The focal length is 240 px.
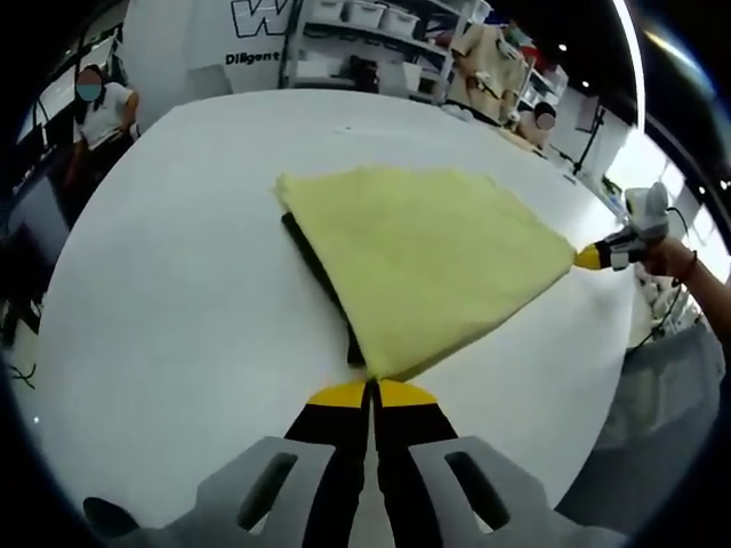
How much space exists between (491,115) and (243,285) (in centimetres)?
163.1

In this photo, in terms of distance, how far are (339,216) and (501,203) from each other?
0.831ft

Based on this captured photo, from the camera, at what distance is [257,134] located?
0.326m

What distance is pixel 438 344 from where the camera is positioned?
0.482ft

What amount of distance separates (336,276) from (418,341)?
71 millimetres

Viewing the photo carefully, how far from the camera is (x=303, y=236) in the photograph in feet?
0.630

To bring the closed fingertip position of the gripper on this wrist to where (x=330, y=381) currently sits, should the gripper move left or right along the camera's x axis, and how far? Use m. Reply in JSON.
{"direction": "left", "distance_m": 0.020}

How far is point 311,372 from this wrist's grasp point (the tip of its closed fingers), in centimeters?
3.2

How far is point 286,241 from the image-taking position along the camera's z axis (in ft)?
0.606

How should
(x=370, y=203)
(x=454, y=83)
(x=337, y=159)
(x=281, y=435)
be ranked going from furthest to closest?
1. (x=454, y=83)
2. (x=337, y=159)
3. (x=370, y=203)
4. (x=281, y=435)

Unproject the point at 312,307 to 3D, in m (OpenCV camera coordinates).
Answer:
(-0.038, 0.022, 0.153)

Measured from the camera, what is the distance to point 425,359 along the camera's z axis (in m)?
0.139

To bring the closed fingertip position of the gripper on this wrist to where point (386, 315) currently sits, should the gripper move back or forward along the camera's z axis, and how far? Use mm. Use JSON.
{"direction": "forward", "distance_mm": 27}

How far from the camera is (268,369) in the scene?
0.396 feet

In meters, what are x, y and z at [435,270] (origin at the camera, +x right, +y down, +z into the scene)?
(0.051, -0.003, 0.188)

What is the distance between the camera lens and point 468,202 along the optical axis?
0.284m

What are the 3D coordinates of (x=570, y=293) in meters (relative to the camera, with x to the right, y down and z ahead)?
(0.252, 0.025, 0.230)

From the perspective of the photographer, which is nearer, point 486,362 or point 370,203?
point 486,362

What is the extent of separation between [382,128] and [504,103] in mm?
1274

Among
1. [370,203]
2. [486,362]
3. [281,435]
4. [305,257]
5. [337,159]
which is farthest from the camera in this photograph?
[337,159]

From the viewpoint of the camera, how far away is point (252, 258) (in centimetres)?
16.7

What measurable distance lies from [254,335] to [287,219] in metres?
0.110

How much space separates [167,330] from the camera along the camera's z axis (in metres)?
0.113

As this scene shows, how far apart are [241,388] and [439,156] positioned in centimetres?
44.6

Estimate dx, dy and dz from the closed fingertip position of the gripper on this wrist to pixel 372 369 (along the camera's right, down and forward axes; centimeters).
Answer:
(0.3, 0.3, 0.4)

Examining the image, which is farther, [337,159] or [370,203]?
[337,159]

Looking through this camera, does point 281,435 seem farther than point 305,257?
No
